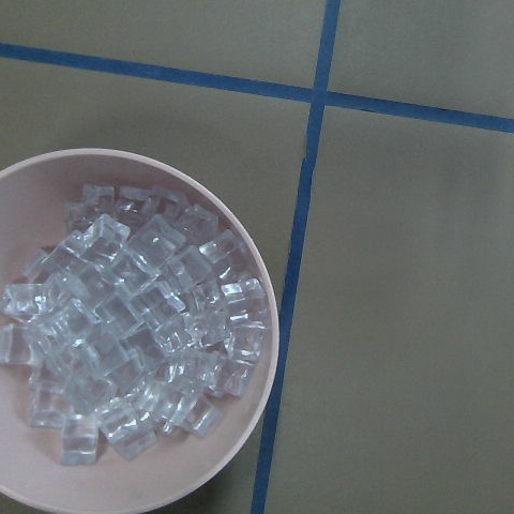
If the right half of the photo were blacked out, could you still see the ice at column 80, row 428? Answer in JSON.
=> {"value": "yes"}
For the ice to come late in a sideways sweep across the picture, which side should the sweep start on, left or right? Answer in JSON.
=> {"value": "right"}
If you ran np.flipud on the photo, which side would the bowl at column 28, row 195 appear on, right or left? Answer in JSON.
=> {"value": "left"}
